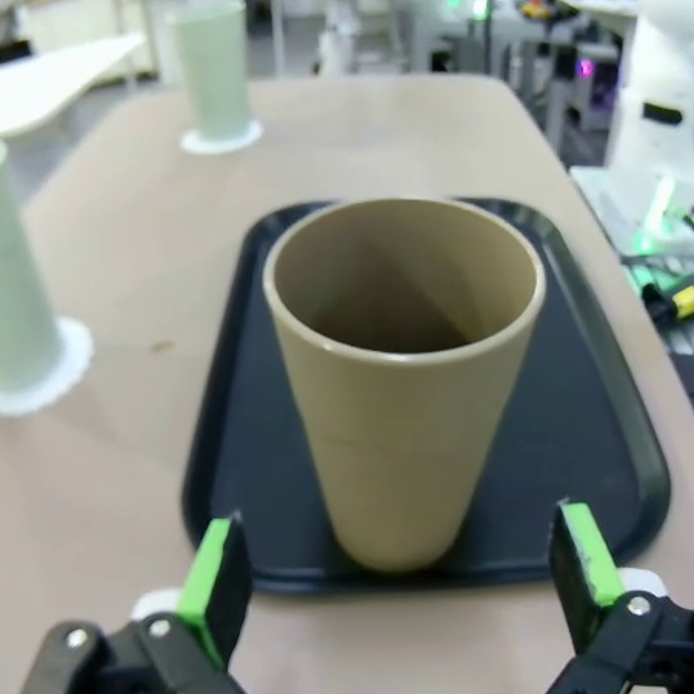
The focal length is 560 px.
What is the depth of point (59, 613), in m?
0.24
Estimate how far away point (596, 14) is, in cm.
185.7
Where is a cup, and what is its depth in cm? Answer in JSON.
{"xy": [405, 371], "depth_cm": 14.1}
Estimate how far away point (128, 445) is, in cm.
31.7
